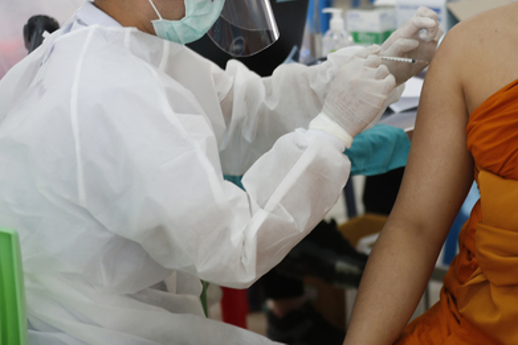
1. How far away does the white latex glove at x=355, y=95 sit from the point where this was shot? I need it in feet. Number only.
5.5
